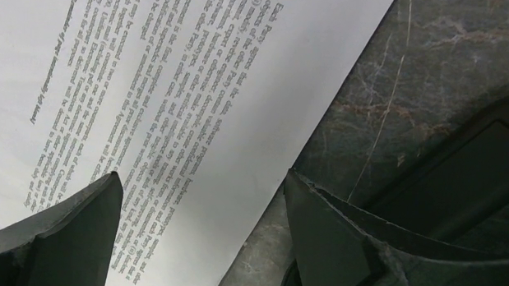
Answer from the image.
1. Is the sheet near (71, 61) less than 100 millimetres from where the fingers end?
yes
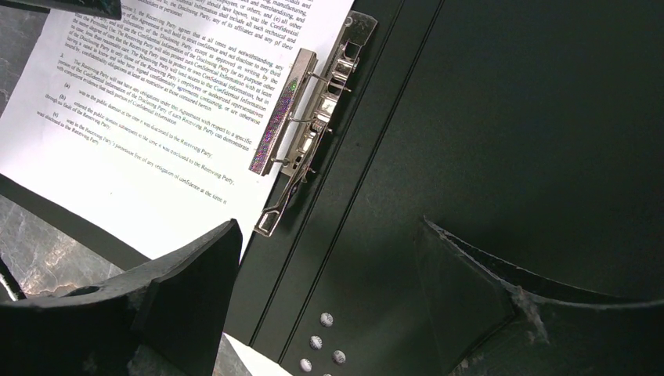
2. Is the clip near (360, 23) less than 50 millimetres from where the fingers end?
no
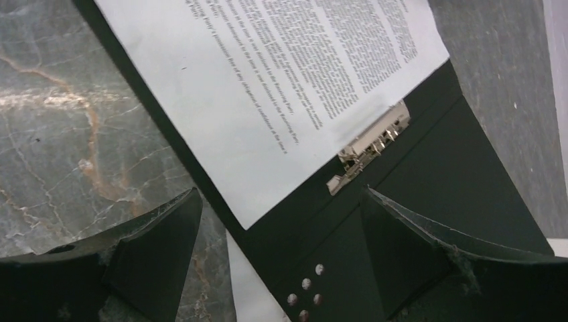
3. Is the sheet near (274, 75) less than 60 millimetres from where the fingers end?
no
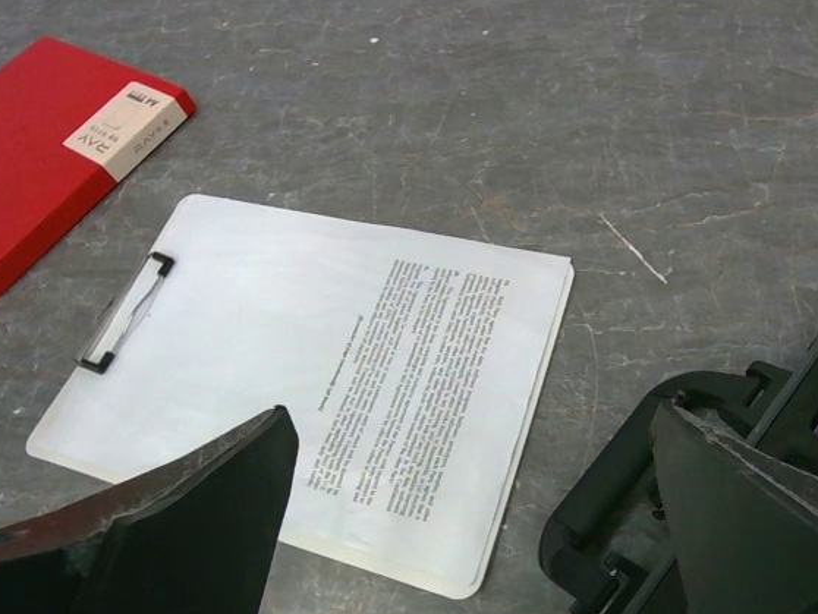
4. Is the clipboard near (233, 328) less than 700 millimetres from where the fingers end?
yes
